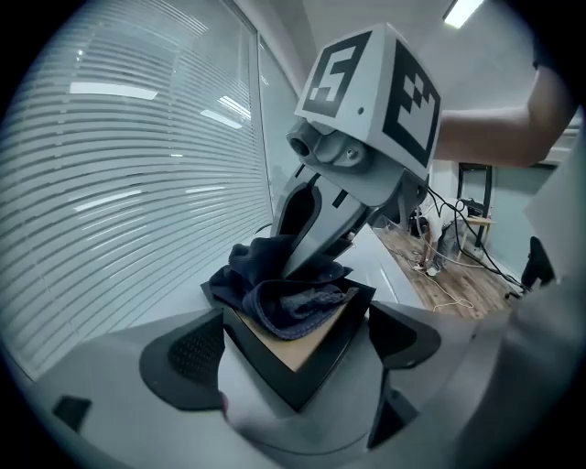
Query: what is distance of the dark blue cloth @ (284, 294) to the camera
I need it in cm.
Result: I'd say 10.8 cm.
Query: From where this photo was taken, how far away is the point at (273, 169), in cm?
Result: Somewhere near 79.6 cm.
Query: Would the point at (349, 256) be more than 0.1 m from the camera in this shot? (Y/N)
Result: Y
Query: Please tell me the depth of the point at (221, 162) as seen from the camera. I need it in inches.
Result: The depth is 17.2 in.
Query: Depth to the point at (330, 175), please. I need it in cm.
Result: Roughly 10.6 cm.
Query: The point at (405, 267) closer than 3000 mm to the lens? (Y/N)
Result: Y
